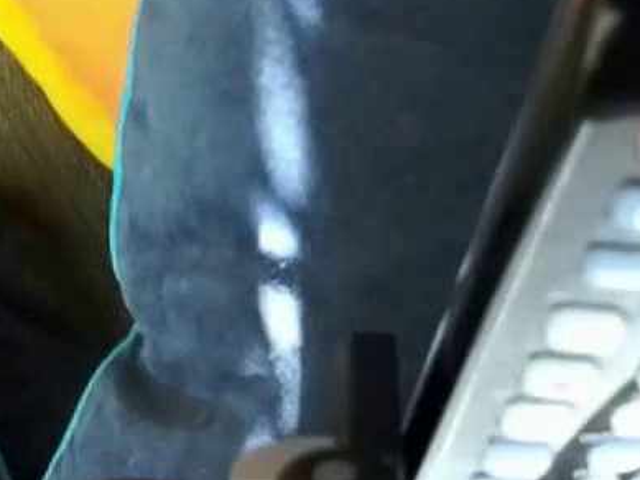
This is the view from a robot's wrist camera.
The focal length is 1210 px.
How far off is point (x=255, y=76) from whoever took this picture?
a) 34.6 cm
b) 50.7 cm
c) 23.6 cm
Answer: c)
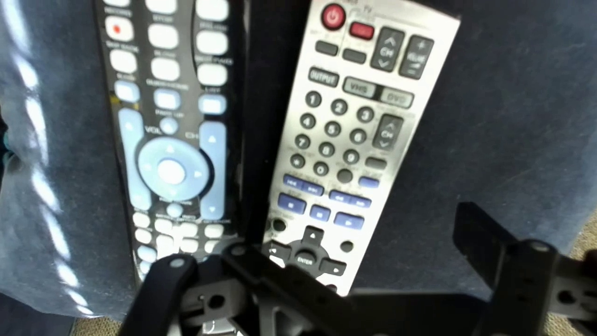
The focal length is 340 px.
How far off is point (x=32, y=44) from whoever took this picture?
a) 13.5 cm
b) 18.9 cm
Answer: a)
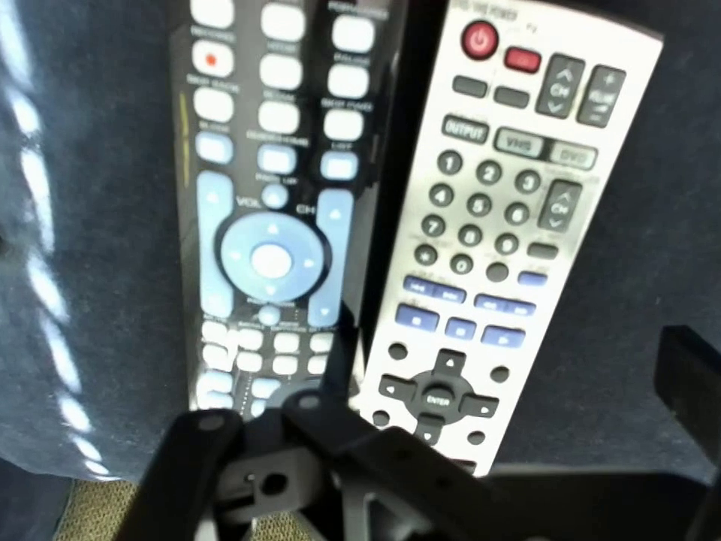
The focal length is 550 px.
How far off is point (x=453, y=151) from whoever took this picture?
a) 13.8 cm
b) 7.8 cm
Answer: a)
